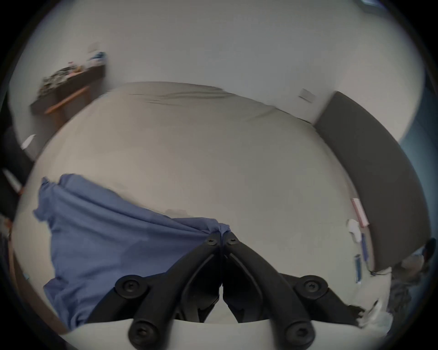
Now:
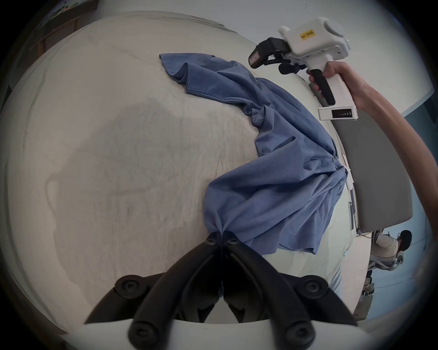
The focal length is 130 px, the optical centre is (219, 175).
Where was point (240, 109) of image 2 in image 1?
hidden
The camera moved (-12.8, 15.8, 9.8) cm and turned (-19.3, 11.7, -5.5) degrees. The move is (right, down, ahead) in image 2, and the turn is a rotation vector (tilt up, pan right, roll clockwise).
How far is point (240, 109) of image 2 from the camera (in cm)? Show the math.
Same point in image 1: hidden, so can't triangulate
Estimated depth ≈ 18.2 cm
